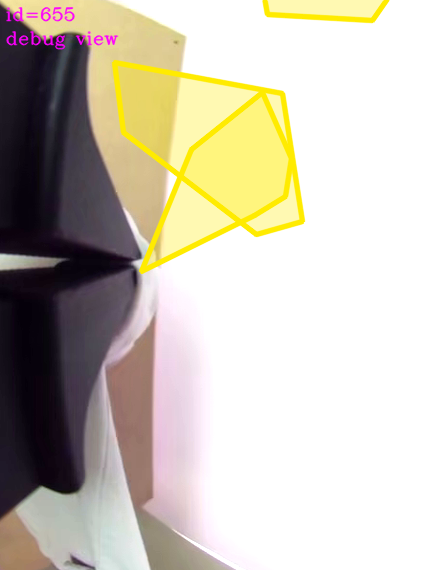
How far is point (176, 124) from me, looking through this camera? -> roughly 56.7 centimetres
